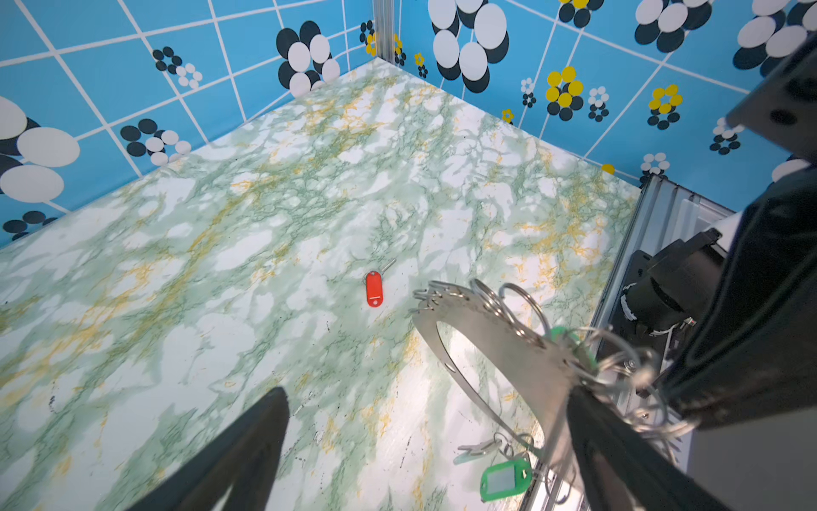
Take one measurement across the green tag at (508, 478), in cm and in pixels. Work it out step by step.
True span ≈ 5.6 cm
Edges: (480, 486), (532, 472)
Span in pixels = sqrt((532 - 480)^2 + (486 - 472)^2) = 54 px
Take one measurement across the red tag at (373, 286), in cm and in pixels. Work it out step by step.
True span ≈ 4.7 cm
Edges: (372, 271), (375, 307)
Span in pixels = sqrt((375 - 372)^2 + (307 - 271)^2) = 36 px
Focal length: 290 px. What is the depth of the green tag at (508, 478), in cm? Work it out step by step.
Distance = focal length * true span / span in pixels = 290 * 5.6 / 54 = 30.1 cm
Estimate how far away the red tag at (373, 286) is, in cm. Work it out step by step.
Distance = focal length * true span / span in pixels = 290 * 4.7 / 36 = 37.9 cm
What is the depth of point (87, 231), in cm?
41.8
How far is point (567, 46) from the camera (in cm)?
55.5
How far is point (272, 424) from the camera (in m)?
0.086
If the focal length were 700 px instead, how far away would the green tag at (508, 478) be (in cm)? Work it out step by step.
Distance = focal length * true span / span in pixels = 700 * 5.6 / 54 = 72.6 cm
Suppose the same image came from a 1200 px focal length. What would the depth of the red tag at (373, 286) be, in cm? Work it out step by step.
Distance = focal length * true span / span in pixels = 1200 * 4.7 / 36 = 156.7 cm
